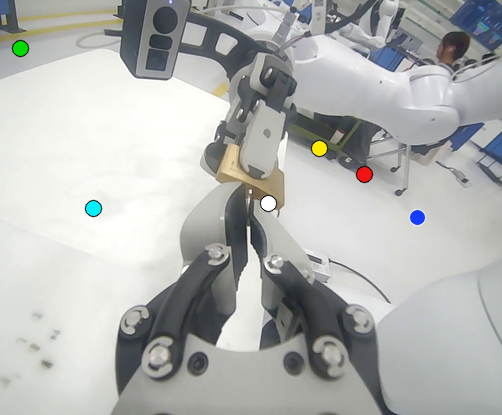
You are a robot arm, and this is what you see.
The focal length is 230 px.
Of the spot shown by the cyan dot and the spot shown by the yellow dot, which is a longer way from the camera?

the spot shown by the yellow dot

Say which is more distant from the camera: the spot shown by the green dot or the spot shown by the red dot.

the spot shown by the red dot

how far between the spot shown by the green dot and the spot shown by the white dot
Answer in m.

2.47 m

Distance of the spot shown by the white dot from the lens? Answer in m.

0.14 m

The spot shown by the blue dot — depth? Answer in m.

2.10 m

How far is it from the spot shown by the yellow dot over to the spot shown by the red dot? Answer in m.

0.52 m

